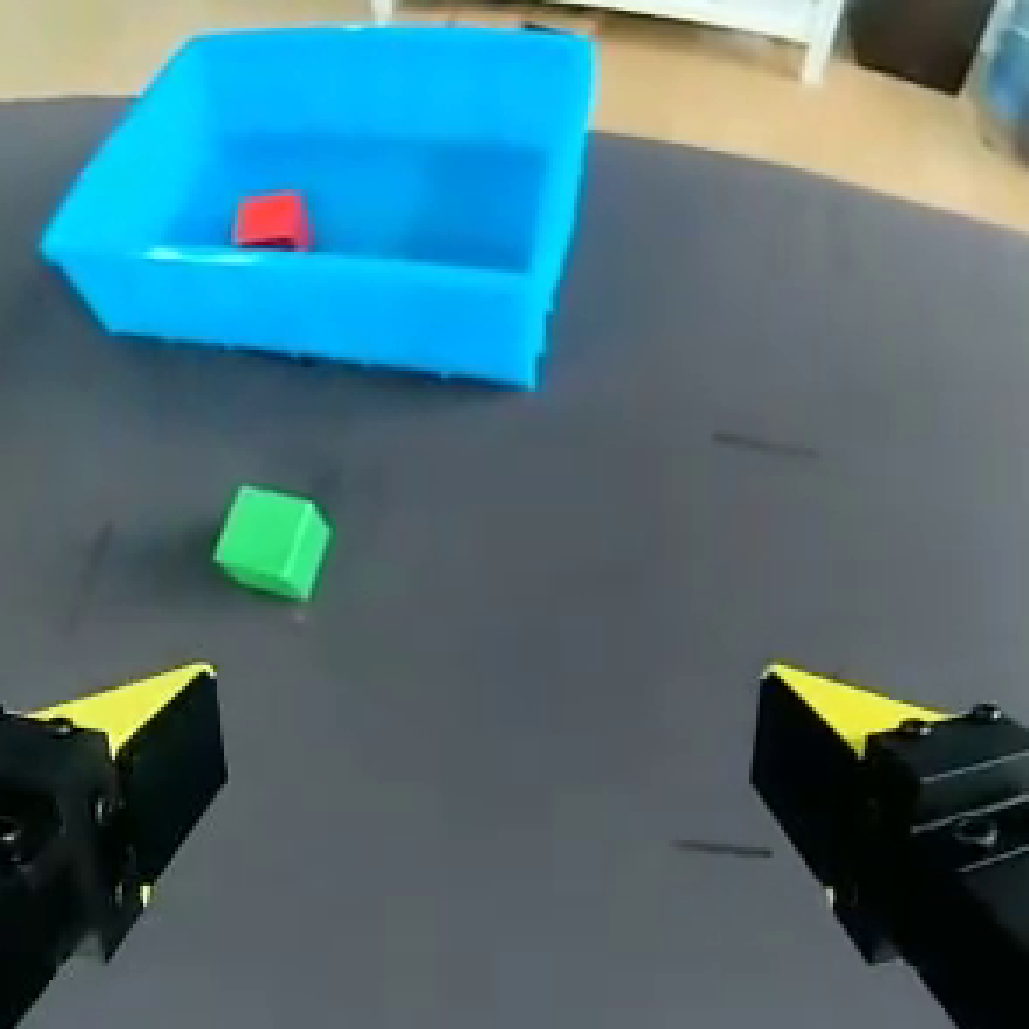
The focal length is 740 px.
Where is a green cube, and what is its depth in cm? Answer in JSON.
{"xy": [278, 533], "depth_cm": 25.4}
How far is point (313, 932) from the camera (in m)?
0.207
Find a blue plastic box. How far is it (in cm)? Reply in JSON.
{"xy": [432, 141], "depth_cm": 38.4}
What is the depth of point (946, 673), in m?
0.246
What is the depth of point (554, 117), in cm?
36.1
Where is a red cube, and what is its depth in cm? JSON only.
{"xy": [267, 222], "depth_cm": 32.3}
